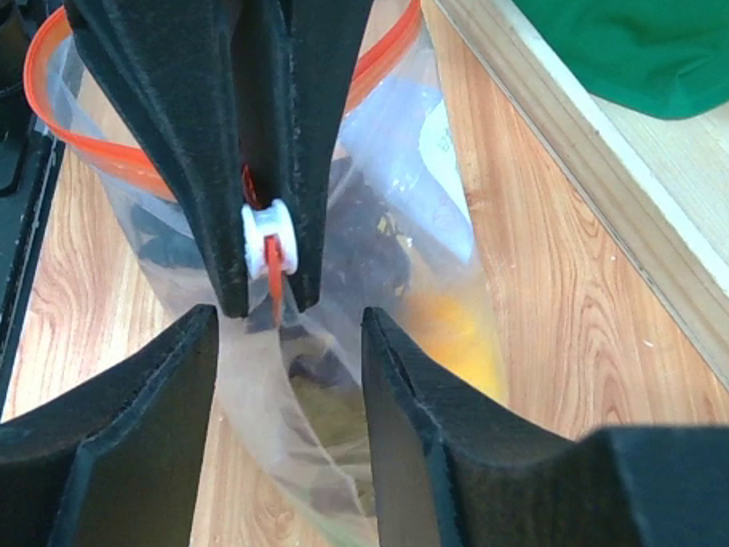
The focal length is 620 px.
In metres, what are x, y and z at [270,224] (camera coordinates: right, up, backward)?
(-0.019, 0.010, -0.122)

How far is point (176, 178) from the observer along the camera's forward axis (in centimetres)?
12.0

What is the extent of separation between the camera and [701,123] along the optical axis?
522 millimetres

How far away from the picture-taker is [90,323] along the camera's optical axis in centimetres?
37.0

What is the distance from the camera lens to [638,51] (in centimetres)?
52.2

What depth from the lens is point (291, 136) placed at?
4.38 inches

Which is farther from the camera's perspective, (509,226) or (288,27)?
(509,226)

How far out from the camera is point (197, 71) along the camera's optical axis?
3.72 inches

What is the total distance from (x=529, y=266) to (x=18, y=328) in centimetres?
33.7

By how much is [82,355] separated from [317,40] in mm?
320

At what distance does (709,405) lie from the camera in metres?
0.428

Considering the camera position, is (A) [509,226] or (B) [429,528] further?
(A) [509,226]

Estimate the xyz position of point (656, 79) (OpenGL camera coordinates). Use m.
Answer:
(0.239, 0.160, -0.519)

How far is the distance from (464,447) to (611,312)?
1.327 ft

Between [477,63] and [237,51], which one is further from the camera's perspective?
[477,63]

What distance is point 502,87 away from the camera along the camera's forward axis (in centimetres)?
49.9

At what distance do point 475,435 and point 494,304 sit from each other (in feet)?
1.171
